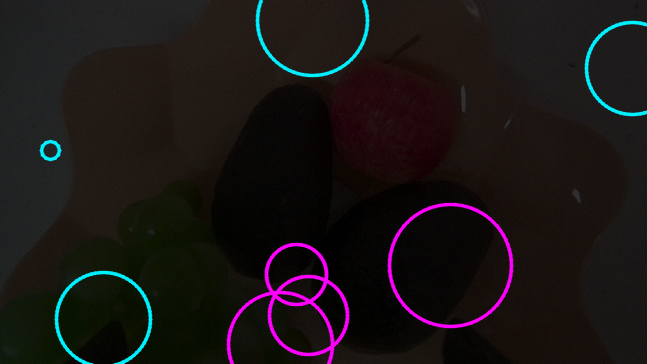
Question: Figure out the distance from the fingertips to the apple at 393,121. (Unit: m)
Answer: 0.092 m

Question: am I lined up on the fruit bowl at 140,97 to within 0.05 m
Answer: no

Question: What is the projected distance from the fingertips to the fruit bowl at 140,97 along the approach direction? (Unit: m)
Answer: 0.100 m

